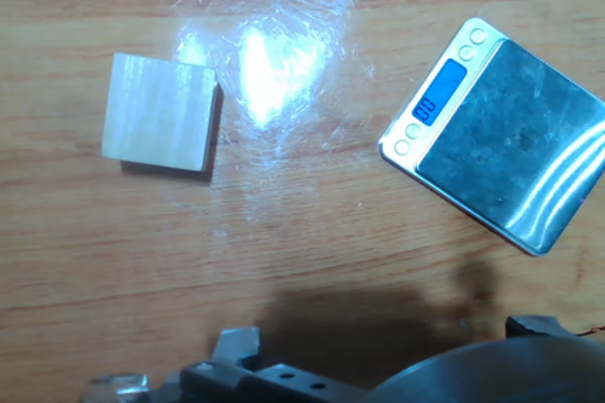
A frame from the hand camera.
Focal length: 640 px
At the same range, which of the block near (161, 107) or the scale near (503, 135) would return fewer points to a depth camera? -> the block
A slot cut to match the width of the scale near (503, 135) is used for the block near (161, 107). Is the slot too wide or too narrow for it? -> too wide
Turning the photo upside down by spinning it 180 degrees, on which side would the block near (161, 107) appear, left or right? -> right
